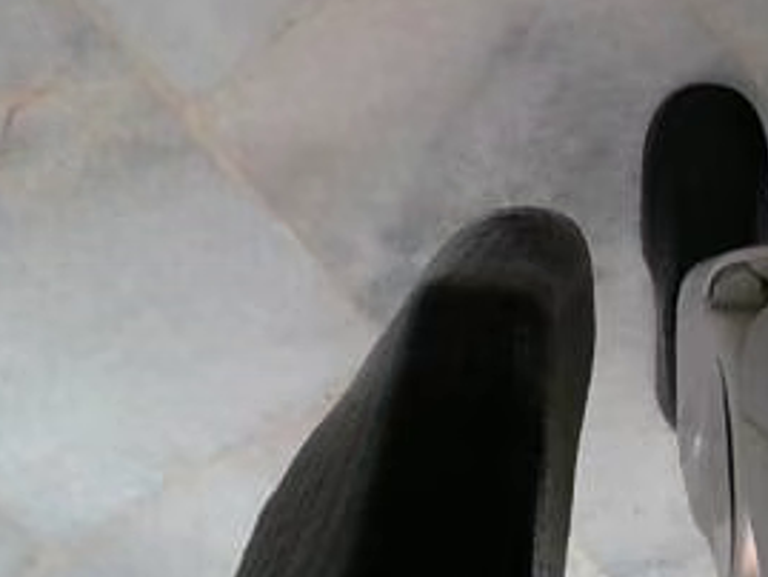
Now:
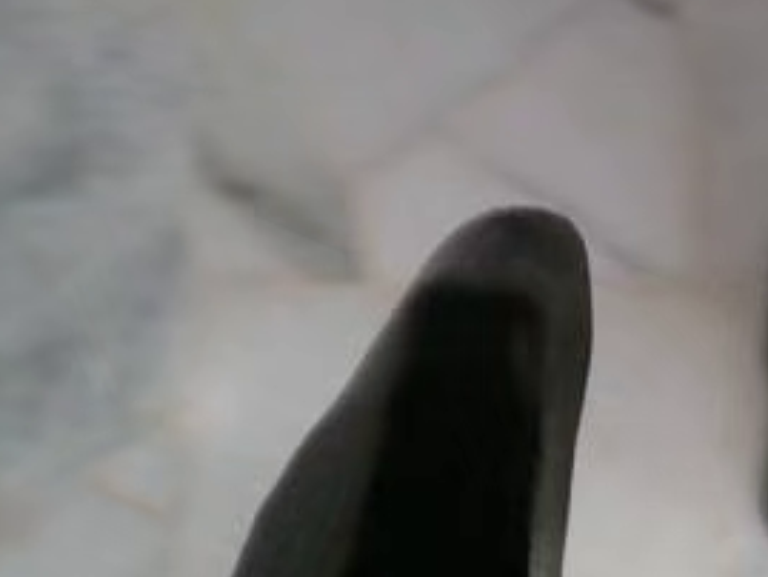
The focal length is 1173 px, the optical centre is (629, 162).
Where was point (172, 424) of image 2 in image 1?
out of view
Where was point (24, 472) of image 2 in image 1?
out of view
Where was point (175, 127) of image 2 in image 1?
out of view
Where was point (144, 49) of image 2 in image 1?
out of view
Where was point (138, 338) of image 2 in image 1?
out of view
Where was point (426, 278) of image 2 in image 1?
on the gripper
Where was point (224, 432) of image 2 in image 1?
out of view
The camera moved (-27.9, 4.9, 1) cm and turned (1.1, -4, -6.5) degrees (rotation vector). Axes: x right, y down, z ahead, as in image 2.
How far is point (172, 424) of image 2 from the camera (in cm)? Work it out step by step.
In image 1: out of view, so can't triangulate
Depth by eye ≈ 69.5 cm
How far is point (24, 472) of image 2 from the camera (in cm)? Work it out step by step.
In image 1: out of view, so can't triangulate
Depth by eye ≈ 70.9 cm
